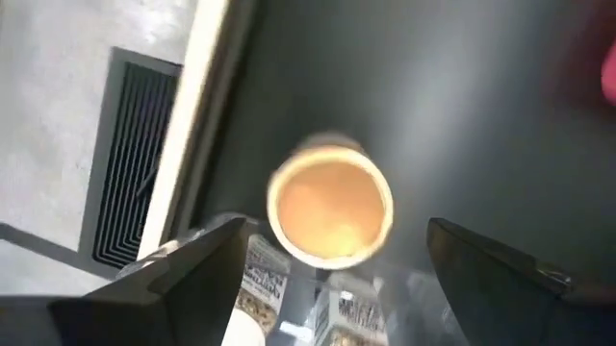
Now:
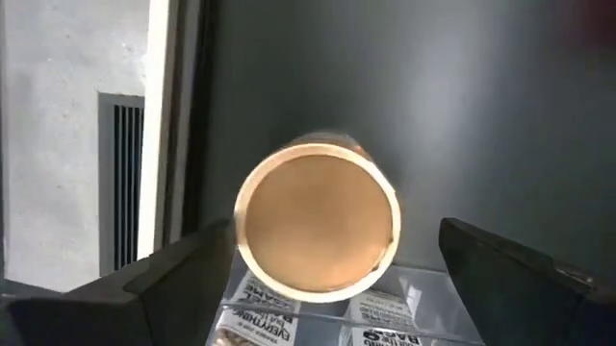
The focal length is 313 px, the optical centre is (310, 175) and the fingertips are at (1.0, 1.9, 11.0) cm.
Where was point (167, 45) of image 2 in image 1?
[220, 31]
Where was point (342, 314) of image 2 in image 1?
[325, 279]
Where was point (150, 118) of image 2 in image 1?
[186, 100]
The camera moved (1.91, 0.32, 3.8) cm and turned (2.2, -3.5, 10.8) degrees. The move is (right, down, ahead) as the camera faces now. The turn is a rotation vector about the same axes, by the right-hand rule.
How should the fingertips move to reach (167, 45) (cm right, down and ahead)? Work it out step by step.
Match in image 1: (220, 31)
Lens distortion: small
Without the rotation = (220, 31) rotated by (-2.2, 3.5, -10.8) degrees = (218, 65)
Shift in x = 218 - 167 = 51 px
Pixels from centre = 218 - 310 = -92 px
Depth = (focal length * move right - pixels from centre * move ahead) / shift = (313 * 1.91 - (-92) * 3.8) / 51 = (597.83 - (-349.6)) / 51 = 947.43 / 51 = 18.6 cm
Right of the camera = (x - centre x) * depth / focal length = (167 - 310) * 18.6 / 313 = -8.5 cm
Down from the camera = (y - centre y) * depth / focal length = (45 - 175) * 18.6 / 313 = -7.7 cm
From the fingertips = (right, down, depth) - fingertips = (-8.5, -7.7, 18.6) - (1.0, 1.9, 11.0) = (-9.5, -9.6, 7.6) cm
Would the fingertips close on that exact spot? no
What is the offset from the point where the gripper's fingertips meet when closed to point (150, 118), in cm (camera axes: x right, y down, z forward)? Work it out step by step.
Match in image 1: (186, 100)
Lens distortion: small
Without the rotation = (186, 100) rotated by (-2.2, 3.5, -10.8) degrees = (198, 136)
Shift in x = 198 - 150 = 48 px
Pixels from centre = 198 - 310 = -112 px
Depth = (focal length * move right - pixels from centre * move ahead) / shift = (313 * 1.91 - (-112) * 3.8) / 48 = (597.83 - (-425.6)) / 48 = 1023.43 / 48 = 21.3 cm
Right of the camera = (x - centre x) * depth / focal length = (150 - 310) * 21.3 / 313 = -10.9 cm
Down from the camera = (y - centre y) * depth / focal length = (118 - 175) * 21.3 / 313 = -3.9 cm
From the fingertips = (right, down, depth) - fingertips = (-10.9, -3.9, 21.3) - (1.0, 1.9, 11.0) = (-11.9, -5.8, 10.3) cm
Would the fingertips close on that exact spot? no
